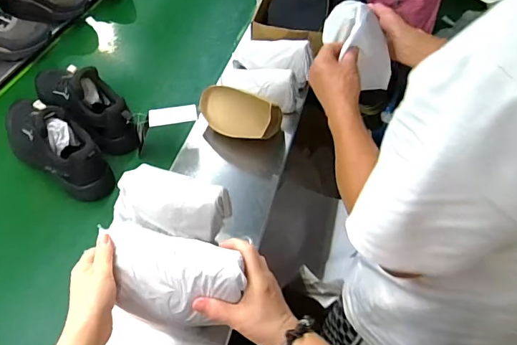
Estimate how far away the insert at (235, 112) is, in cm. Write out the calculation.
Endpoints: (199, 102), (280, 129)
Real size ≈ 19.7 cm
Apparent size = √((280 − 199)² + (129 − 102)²) = 85 px
Focal length ≈ 400 px
Depth = focal length × real size ÷ apparent size = 400 × 19.7 ÷ 85 = 92.7 cm
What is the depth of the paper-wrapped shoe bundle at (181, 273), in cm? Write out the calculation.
Endpoints: (98, 234), (243, 271)
Real size ≈ 17.9 cm
Apparent size = √((243 − 98)² + (271 − 234)²) = 150 px
Depth = focal length × real size ÷ apparent size = 400 × 17.9 ÷ 150 = 47.7 cm
